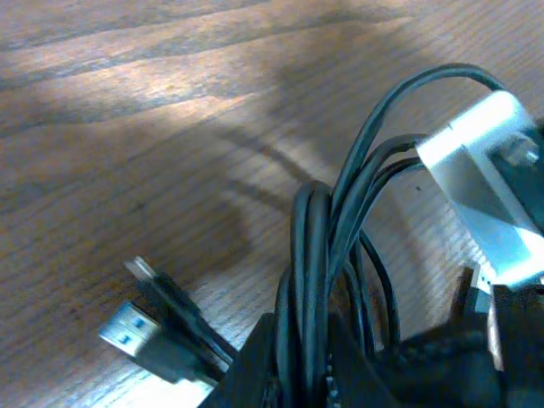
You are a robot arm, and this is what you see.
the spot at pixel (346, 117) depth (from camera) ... 166 mm
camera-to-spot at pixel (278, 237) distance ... 147 mm
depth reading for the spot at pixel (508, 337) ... 99 mm
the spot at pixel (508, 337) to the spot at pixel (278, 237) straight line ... 84 mm
